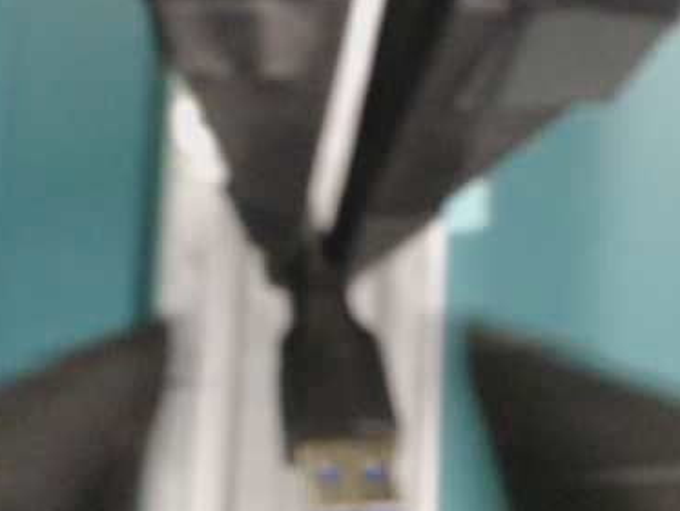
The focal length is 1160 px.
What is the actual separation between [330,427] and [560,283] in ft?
0.444

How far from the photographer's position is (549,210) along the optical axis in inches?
10.79

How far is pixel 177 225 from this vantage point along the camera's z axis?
25.2 cm

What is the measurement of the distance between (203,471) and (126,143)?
81mm

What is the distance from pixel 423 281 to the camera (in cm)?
25.7

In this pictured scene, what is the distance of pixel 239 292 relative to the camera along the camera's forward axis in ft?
0.830

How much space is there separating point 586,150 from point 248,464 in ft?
0.357

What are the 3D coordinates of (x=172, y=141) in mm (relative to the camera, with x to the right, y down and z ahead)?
(-37, -25, 260)

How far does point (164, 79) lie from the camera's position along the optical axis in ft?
0.911

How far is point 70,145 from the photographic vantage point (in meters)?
0.274

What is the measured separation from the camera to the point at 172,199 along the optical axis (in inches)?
9.96

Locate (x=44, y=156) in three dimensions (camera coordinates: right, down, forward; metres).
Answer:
(-0.069, -0.023, 0.273)

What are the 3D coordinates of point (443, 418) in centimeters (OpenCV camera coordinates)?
(2.4, 3.7, 26.6)

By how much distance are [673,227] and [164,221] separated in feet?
0.390

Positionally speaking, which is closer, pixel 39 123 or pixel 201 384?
pixel 201 384

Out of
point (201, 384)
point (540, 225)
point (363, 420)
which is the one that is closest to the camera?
point (363, 420)

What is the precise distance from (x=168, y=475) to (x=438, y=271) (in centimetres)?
7.3

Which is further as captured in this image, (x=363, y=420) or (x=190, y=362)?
(x=190, y=362)

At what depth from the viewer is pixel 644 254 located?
273mm

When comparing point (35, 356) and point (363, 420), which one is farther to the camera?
point (35, 356)

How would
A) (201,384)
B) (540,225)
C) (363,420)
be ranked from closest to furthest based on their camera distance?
(363,420) < (201,384) < (540,225)

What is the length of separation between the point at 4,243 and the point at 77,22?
5.6cm

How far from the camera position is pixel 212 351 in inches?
9.82
